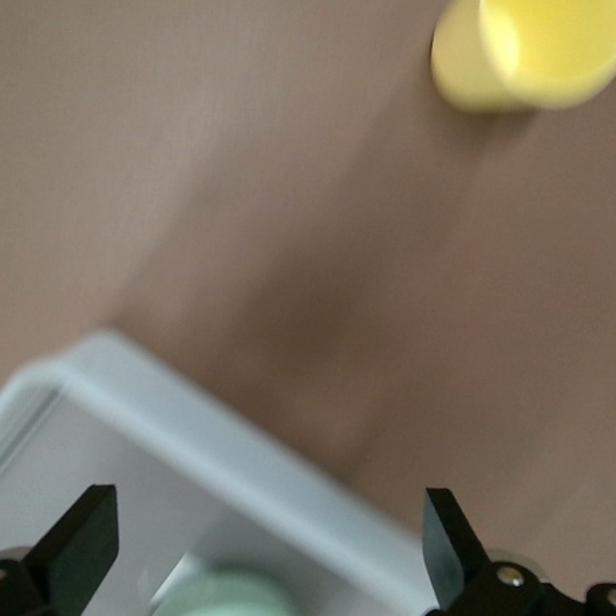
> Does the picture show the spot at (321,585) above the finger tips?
No.
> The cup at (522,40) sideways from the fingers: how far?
Right by 13.0 cm.
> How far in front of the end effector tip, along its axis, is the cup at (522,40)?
13.7 cm.
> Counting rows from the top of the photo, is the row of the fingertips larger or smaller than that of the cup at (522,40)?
Larger.
